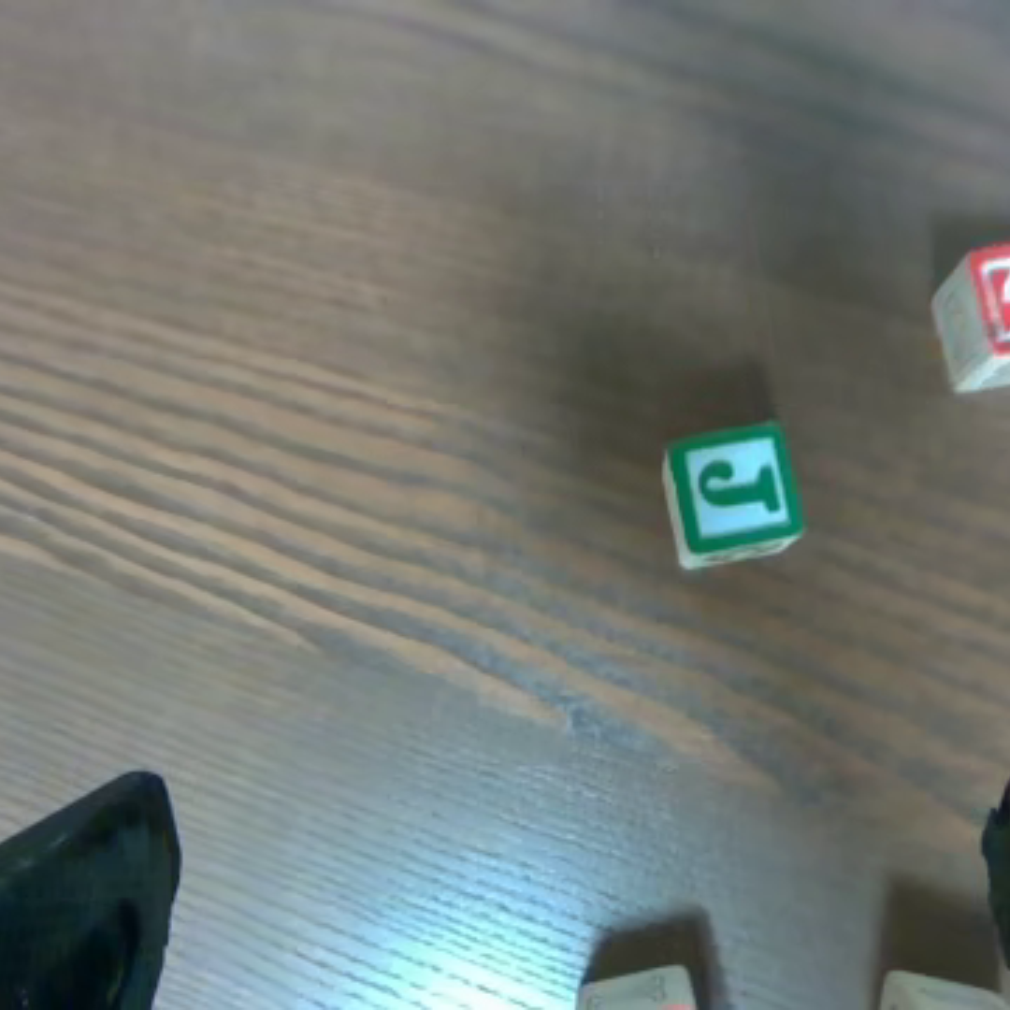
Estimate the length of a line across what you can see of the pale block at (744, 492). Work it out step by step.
True size ≈ 3.3 cm
Endpoints: (667, 508), (794, 483)
Size in pixels = sqrt((794 - 667)^2 + (508 - 483)^2) = 129 px
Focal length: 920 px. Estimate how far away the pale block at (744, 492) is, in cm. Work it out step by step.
Distance = focal length * true size / size in pixels = 920 * 3.3 / 129 = 23.5 cm
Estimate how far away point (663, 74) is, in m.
0.29
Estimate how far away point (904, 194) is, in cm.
27.5
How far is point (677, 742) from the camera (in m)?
0.25
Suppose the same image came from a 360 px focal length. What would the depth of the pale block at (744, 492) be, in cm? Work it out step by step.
Distance = focal length * true size / size in pixels = 360 * 3.3 / 129 = 9.2 cm
